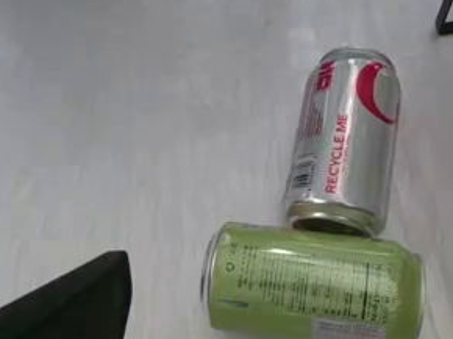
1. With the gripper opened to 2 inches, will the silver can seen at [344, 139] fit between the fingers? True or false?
false
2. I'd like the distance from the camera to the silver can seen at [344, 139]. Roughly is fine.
approx. 12 inches
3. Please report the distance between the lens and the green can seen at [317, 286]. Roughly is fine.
approx. 11 inches
